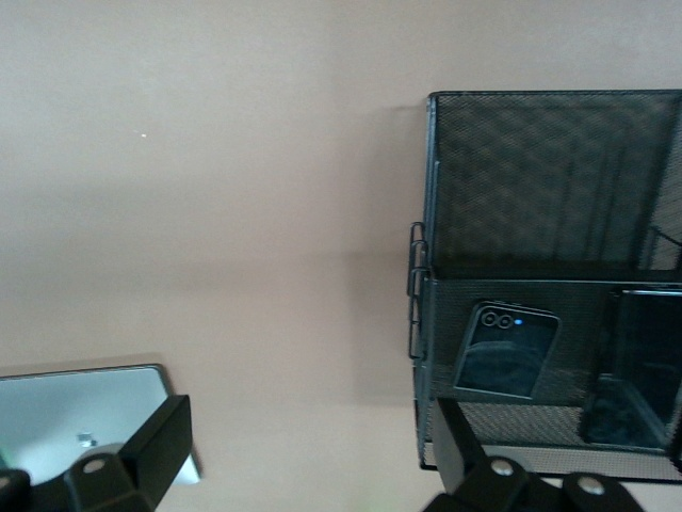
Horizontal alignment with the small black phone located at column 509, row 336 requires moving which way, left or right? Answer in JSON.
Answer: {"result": "right"}
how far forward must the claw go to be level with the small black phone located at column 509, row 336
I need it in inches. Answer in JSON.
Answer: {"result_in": 7.1}
